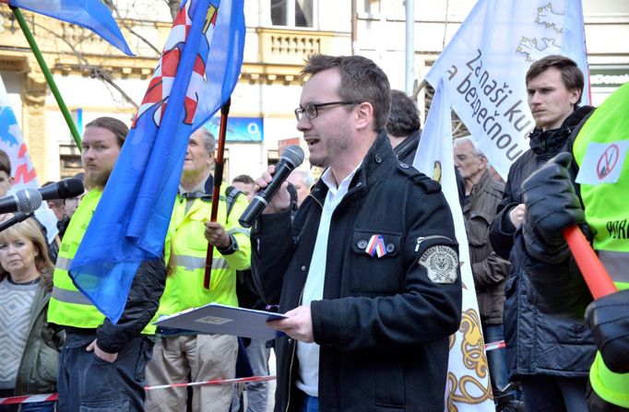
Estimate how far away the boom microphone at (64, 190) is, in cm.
427.0
